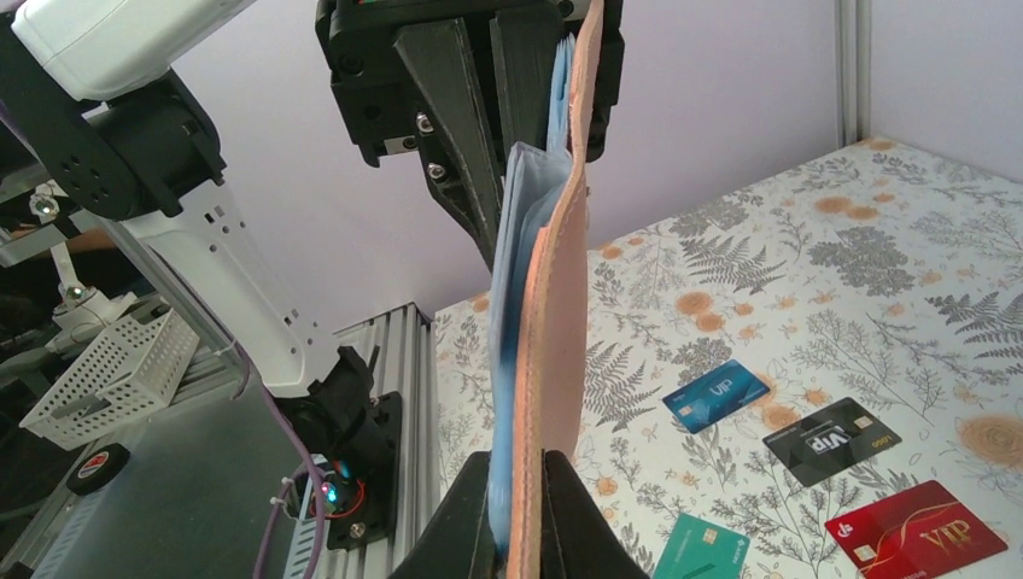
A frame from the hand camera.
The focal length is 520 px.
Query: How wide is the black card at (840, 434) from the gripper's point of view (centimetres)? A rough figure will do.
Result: 5 centimetres
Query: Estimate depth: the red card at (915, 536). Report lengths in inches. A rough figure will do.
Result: 13 inches
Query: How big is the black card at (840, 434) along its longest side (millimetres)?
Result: 83 millimetres
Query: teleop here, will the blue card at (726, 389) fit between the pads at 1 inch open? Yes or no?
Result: no
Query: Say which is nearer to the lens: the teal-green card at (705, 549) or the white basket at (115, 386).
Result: the teal-green card
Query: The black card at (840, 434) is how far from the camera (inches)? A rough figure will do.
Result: 16 inches
